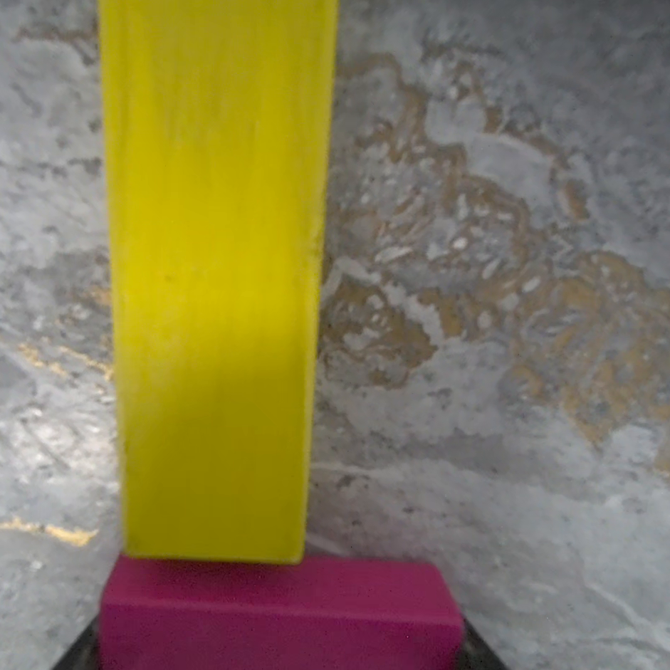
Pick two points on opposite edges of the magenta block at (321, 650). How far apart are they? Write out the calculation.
Real span: about 5.9 cm
Edge pixels: (99, 639), (454, 658)
Span in the image = sqrt((454 - 99)^2 + (658 - 639)^2) = 356 px
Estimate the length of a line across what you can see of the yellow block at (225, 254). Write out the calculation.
Real span: about 2.8 cm
Edge pixels: (111, 254), (321, 254)
Span in the image = 321 - 111 = 210 px
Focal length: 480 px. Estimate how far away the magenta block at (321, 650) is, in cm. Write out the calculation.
Depth = focal length * real span / span in the image = 480 * 5.9 / 356 = 8.0 cm
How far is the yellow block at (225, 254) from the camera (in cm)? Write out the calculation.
Depth = focal length * real span / span in the image = 480 * 2.8 / 210 = 6.4 cm
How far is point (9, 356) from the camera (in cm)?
8.3
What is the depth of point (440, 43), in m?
0.07
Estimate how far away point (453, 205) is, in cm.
7.7
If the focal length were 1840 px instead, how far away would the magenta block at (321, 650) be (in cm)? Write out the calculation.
Depth = focal length * real span / span in the image = 1840 * 5.9 / 356 = 30.5 cm
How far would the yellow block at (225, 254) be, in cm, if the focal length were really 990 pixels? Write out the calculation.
Depth = focal length * real span / span in the image = 990 * 2.8 / 210 = 13.2 cm
